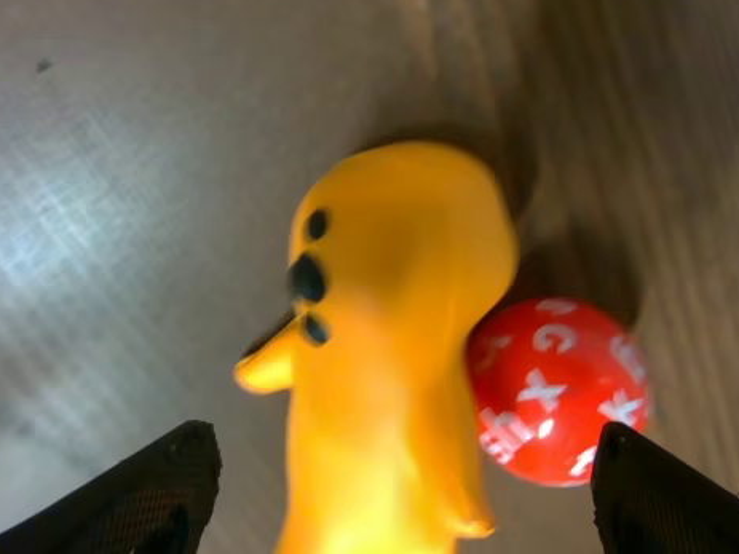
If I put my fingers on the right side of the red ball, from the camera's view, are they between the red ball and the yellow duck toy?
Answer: no
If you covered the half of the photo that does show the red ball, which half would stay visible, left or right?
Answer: left
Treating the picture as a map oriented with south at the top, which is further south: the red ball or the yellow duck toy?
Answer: the yellow duck toy
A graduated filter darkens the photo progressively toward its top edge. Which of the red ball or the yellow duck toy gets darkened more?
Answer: the yellow duck toy
